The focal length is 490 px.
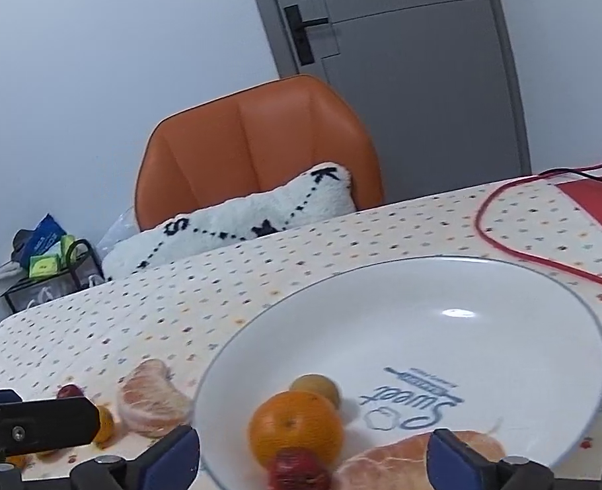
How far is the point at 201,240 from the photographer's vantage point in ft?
2.863

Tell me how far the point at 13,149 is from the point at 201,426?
2207 mm

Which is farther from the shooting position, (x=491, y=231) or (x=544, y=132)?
(x=544, y=132)

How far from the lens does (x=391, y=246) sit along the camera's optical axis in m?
0.452

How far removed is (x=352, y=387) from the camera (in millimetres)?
273

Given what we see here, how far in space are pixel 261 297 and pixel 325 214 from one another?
1.558 feet

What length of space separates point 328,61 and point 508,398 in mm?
1748

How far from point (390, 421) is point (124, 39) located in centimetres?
195.2

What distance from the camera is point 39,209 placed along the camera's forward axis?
6.741 ft

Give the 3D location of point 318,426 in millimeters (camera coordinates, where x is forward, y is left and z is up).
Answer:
(205, -7, -79)

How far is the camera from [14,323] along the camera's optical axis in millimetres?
592

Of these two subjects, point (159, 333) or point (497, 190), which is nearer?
point (159, 333)

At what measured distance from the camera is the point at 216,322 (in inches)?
16.01

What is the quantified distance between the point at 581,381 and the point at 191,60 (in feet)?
6.199

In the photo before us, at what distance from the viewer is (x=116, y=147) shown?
1951mm

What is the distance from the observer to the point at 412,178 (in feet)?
6.381

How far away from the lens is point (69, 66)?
5.966 feet

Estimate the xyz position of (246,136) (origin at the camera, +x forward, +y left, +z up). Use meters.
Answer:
(1.011, 0.112, 0.228)

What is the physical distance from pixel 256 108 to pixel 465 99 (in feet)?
3.705

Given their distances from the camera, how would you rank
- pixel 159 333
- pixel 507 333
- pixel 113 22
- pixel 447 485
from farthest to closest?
pixel 113 22 > pixel 159 333 > pixel 507 333 > pixel 447 485

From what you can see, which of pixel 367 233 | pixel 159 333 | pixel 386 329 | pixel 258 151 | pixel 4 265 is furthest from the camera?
pixel 4 265

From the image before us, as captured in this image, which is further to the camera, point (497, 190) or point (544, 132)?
point (544, 132)

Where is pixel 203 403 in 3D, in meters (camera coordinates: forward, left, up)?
(0.244, 0.051, -0.081)
